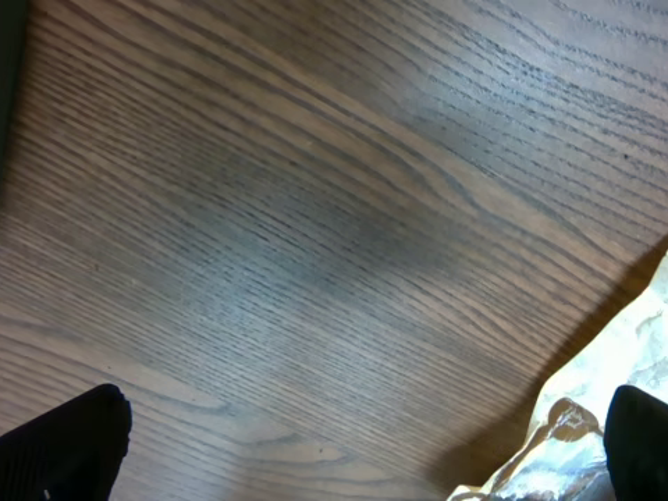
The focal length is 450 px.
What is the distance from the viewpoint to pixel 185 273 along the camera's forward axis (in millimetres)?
207

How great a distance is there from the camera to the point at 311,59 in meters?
0.168

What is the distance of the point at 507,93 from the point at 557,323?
0.344 ft

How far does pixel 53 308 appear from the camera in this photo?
0.221m

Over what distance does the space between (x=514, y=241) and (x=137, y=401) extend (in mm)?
203

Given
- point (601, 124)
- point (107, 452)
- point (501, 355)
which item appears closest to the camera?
point (107, 452)

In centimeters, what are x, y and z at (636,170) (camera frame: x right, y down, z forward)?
(12.0, -3.2, 17.2)

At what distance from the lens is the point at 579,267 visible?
0.621ft

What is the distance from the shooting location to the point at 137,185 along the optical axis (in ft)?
0.633

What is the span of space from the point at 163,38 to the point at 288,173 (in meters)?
0.066

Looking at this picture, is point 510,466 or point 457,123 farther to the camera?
point 510,466

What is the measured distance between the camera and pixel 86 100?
7.12 inches

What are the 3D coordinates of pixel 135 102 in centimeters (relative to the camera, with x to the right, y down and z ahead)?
(-7.7, -5.8, 17.9)

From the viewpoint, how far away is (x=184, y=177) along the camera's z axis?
0.621ft

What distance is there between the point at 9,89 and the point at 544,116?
0.673ft

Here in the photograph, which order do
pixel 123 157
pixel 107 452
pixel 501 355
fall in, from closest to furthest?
1. pixel 107 452
2. pixel 123 157
3. pixel 501 355

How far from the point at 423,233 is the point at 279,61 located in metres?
0.088

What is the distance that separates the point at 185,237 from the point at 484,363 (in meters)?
0.149

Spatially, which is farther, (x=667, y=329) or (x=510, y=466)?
(x=510, y=466)

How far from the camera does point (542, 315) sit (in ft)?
0.653

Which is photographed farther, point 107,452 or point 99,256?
point 99,256

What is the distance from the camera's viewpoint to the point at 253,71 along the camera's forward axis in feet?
0.562

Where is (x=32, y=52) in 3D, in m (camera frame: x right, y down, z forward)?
(-0.113, -0.075, 0.176)
